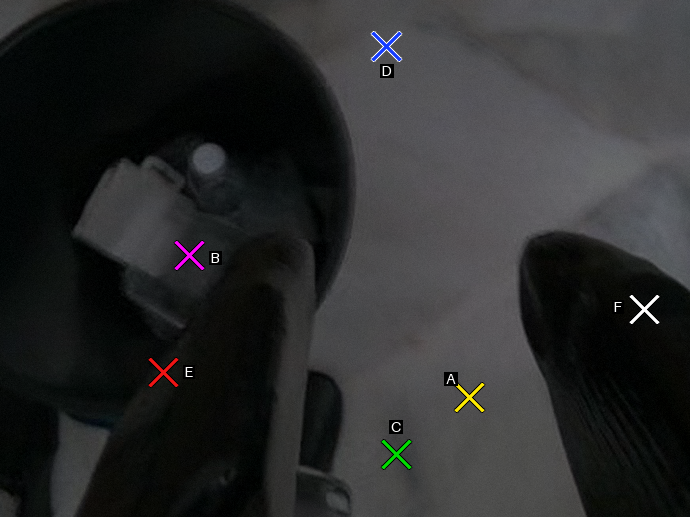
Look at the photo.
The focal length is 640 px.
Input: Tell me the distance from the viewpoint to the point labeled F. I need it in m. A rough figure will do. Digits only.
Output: 0.07
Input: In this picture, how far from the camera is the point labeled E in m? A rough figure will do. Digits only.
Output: 0.07
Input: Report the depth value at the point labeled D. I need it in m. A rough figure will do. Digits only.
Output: 0.72
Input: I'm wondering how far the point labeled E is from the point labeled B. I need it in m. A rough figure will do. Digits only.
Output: 0.60
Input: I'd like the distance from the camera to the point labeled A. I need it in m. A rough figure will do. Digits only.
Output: 0.68
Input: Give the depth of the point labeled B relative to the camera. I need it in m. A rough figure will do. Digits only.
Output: 0.64
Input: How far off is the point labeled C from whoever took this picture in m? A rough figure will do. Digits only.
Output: 0.67
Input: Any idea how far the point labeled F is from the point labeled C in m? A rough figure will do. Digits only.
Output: 0.63
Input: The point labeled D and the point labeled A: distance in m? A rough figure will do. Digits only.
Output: 0.40
